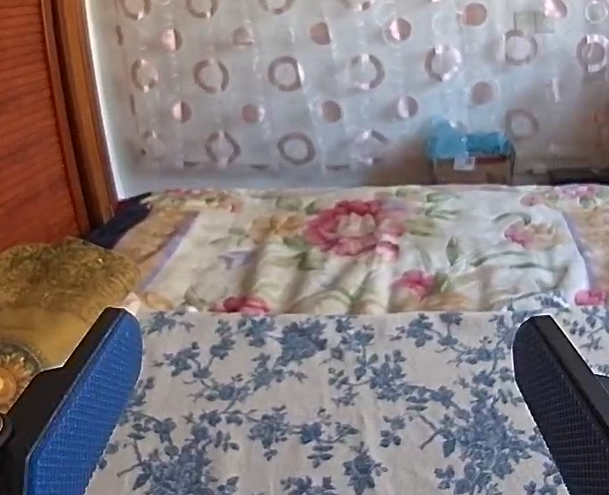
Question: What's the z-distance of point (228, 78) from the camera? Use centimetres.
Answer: Its depth is about 216.9cm.

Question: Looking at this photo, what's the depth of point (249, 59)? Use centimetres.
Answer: Point (249, 59) sits about 211.7cm away.

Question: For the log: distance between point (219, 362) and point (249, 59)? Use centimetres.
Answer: My estimate is 185.8cm.

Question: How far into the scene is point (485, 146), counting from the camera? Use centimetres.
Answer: That's 194.9cm.

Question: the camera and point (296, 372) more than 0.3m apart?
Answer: Yes

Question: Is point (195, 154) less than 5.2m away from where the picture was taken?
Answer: Yes

